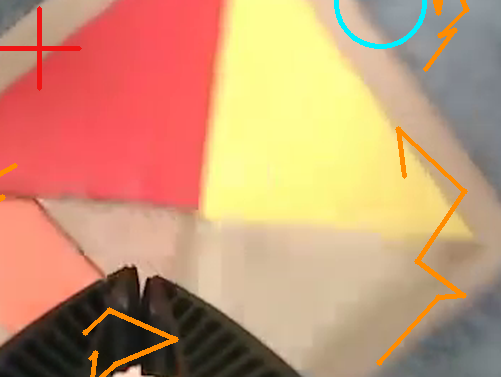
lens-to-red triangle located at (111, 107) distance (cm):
14.2
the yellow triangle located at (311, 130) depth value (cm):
15.2
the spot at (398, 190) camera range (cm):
15.9
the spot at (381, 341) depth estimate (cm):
16.7
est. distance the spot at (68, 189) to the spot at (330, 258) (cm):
6.6
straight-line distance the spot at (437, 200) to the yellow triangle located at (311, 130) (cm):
3.6
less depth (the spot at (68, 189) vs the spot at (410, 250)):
spot at (68, 189)
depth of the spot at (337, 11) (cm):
15.0
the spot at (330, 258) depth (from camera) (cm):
16.1
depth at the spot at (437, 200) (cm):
16.2
